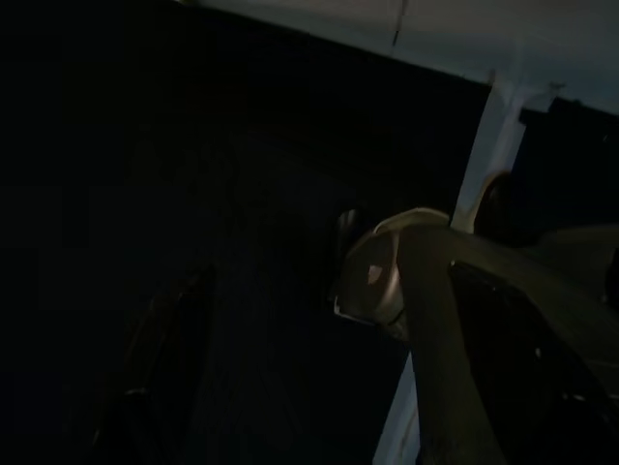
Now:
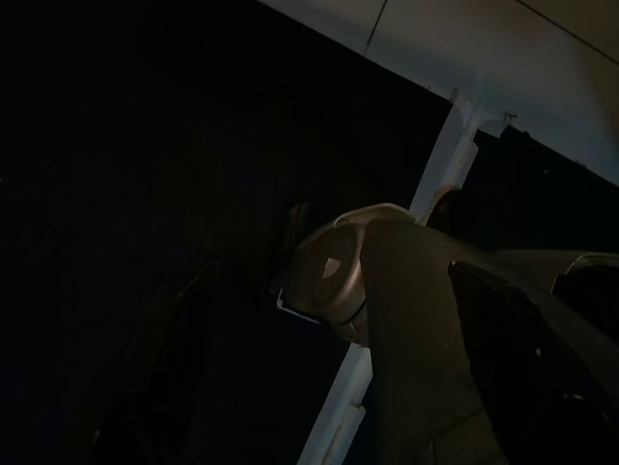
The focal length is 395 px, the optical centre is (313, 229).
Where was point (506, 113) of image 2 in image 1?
[552, 85]
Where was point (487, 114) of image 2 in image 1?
[531, 90]
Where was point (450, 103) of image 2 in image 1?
[488, 87]
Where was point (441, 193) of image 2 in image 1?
[490, 179]
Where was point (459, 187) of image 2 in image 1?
[509, 170]
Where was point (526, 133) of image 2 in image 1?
[577, 101]
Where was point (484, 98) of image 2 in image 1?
[525, 74]
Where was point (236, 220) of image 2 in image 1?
[291, 234]
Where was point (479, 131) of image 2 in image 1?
[524, 109]
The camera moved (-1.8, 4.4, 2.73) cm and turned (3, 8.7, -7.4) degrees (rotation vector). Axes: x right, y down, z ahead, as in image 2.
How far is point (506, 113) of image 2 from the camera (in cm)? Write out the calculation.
In image 1: (552, 85)
Lens distortion: small
Without the rotation = (552, 85) rotated by (-3, -8.7, 7.4) degrees = (487, 143)
Disparity in y = 143 - 113 = 30 px
Pixels from centre = 143 - 229 = -86 px
Depth = (focal length * move down - pixels from centre * move ahead) / disparity = (395 * 4.4 - (-86) * 2.73) / 30 = (1738 - (-234.78)) / 30 = 1972.78 / 30 = 65.8 cm
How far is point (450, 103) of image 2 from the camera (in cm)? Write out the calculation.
In image 1: (488, 87)
Lens distortion: small
Without the rotation = (488, 87) rotated by (-3, -8.7, 7.4) degrees = (432, 135)
Disparity in y = 135 - 103 = 32 px
Pixels from centre = 135 - 229 = -94 px
Depth = (focal length * move down - pixels from centre * move ahead) / disparity = (395 * 4.4 - (-94) * 2.73) / 32 = (1738 - (-256.62)) / 32 = 1994.62 / 32 = 62.3 cm
